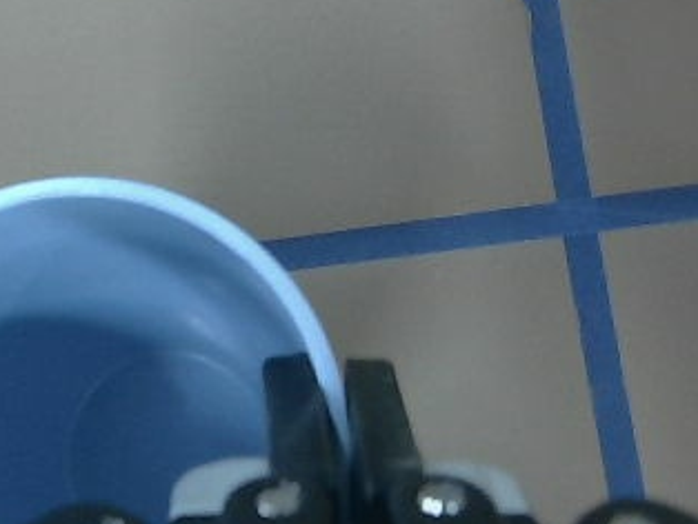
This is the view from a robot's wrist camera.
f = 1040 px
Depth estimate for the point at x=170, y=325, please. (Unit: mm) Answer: The depth is 215 mm.
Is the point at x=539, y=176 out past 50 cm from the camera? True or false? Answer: false
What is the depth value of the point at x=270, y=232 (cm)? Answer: Roughly 29.7 cm.
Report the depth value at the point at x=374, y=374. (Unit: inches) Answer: Somewhere near 6.1 in.
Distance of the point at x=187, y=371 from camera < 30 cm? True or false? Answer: true
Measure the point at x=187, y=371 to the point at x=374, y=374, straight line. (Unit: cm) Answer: About 8.3 cm apart.
